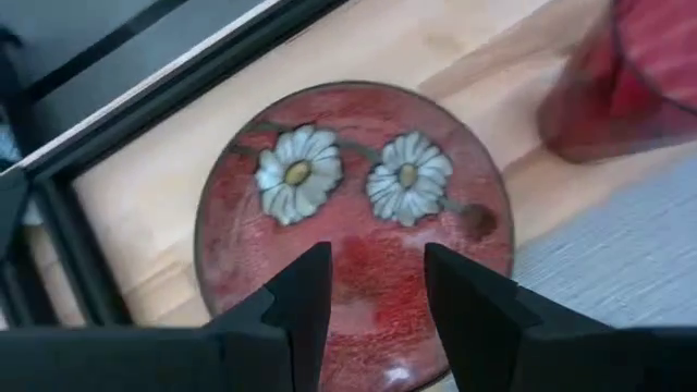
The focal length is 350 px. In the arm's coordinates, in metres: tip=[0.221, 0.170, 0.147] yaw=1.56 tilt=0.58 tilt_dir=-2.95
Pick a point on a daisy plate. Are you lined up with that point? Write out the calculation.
Daisy plate: pixel (349, 207)
Going straight down, the gripper lands at: (392, 269)
Error right in the picture: about -0.029 m
Error up in the picture: about 0.044 m
Picture right, in the arm's axes = (cos(yaw), sin(yaw)) = (cos(1.56), sin(1.56)) = (0.011, 1.000)
Picture up, in the arm's axes = (-sin(yaw), cos(yaw)) = (-1.000, 0.011)
Move = error right * picture right + error up * picture up = -0.029 * (0.011, 1.000) + 0.044 * (-1.000, 0.011) = (-0.044, -0.029) m
Goal = tip + move = (0.221, 0.170) + (-0.044, -0.029) = (0.177, 0.141) m
Distance to move = sqrt((-0.044)^2 + (-0.029)^2) = 0.053 m
Lined up (within 0.02 m)? 0.053 >= 0.02, so no
